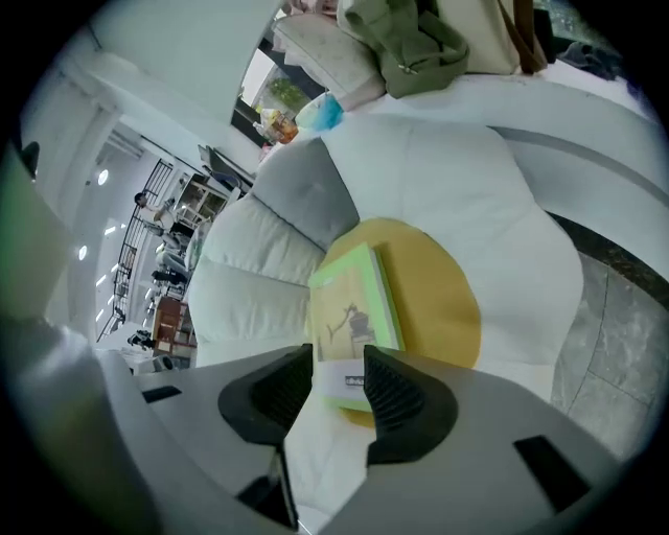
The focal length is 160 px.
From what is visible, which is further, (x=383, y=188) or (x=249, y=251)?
(x=249, y=251)

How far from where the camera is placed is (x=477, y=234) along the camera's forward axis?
0.180 m

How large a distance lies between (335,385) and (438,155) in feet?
1.334

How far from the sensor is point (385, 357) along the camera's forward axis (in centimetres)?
8.5

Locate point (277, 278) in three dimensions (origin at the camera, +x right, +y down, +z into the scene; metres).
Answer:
(-0.162, 0.029, 0.419)

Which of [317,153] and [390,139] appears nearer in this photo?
[390,139]

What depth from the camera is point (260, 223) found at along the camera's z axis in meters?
0.399

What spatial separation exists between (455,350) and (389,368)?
161 mm

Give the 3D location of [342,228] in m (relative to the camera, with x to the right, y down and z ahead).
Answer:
(0.015, -0.101, 0.394)

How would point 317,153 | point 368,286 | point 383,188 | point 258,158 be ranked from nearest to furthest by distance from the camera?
point 368,286
point 383,188
point 317,153
point 258,158

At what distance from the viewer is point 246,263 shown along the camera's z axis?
0.397 meters

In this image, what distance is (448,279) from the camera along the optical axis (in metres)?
0.196

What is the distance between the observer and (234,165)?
1.041 meters

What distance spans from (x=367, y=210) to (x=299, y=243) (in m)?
0.199

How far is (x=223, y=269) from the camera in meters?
0.389

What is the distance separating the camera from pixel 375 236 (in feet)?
1.002

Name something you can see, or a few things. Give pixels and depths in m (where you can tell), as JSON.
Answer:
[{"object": "olive bag", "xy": [413, 47]}, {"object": "book", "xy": [355, 306], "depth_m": 0.229}]

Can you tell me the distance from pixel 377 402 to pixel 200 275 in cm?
52.5
